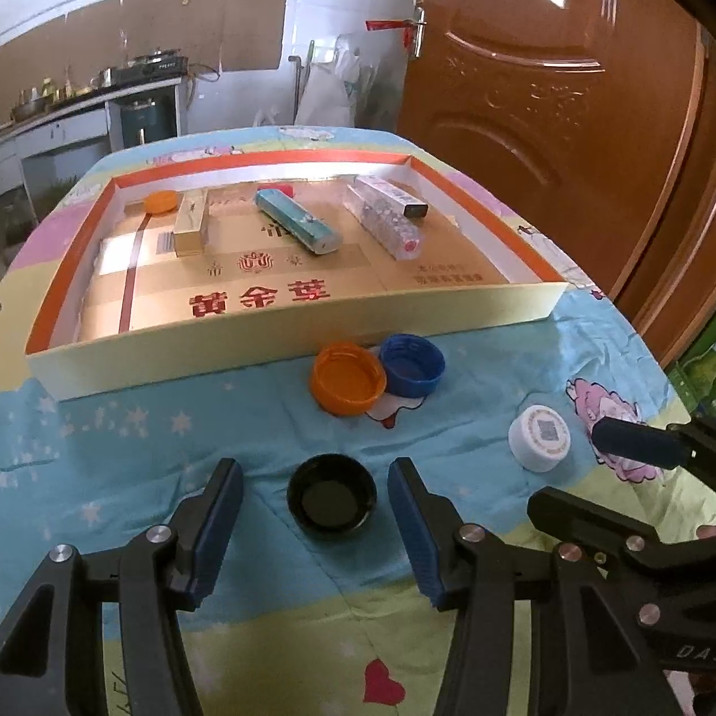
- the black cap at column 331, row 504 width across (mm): 30
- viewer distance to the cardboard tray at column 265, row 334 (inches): 6
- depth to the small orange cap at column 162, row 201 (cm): 24
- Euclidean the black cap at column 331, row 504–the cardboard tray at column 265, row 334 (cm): 7
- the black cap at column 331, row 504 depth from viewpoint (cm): 12
